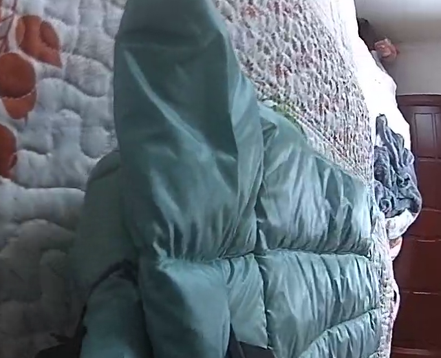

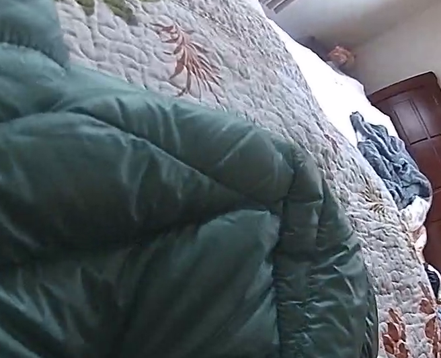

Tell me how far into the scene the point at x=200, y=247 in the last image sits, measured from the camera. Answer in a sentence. The z-distance from the camera to the point at x=200, y=247 in the last image is 11 cm.
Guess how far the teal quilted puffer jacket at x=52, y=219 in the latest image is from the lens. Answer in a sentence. The z-distance from the camera to the teal quilted puffer jacket at x=52, y=219 in the latest image is 9 cm.
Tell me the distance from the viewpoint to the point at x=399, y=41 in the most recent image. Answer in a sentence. The point at x=399, y=41 in the most recent image has a depth from the camera of 273 cm.
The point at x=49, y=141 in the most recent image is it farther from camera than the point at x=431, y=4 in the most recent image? no
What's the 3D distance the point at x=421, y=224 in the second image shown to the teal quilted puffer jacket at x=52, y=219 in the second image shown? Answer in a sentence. The distance of the point at x=421, y=224 in the second image shown from the teal quilted puffer jacket at x=52, y=219 in the second image shown is about 232 cm.
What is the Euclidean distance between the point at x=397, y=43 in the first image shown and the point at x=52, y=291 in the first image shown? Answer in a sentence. The Euclidean distance from the point at x=397, y=43 in the first image shown to the point at x=52, y=291 in the first image shown measures 318 cm.
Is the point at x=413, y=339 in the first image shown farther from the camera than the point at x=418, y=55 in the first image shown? no
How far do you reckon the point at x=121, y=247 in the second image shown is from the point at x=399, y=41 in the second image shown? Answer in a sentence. distance from the point at x=121, y=247 in the second image shown to the point at x=399, y=41 in the second image shown is roughly 313 cm
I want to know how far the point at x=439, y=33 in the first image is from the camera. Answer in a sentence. The distance between the lens and the point at x=439, y=33 in the first image is 251 cm.
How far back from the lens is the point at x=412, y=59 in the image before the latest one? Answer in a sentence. The point at x=412, y=59 in the image before the latest one lies at roughly 269 cm from the camera.
